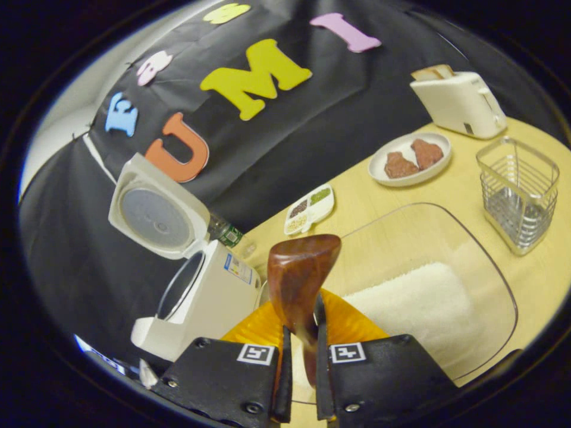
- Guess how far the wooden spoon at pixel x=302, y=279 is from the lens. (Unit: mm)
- Somewhere near 78 mm.
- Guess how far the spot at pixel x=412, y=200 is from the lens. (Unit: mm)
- Somewhere near 282 mm.
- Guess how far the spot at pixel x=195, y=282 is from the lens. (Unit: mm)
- Somewhere near 255 mm.
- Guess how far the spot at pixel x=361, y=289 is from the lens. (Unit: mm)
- Somewhere near 218 mm.
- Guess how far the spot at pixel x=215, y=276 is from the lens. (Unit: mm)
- Somewhere near 276 mm.
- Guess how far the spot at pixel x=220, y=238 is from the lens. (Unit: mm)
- Somewhere near 544 mm.
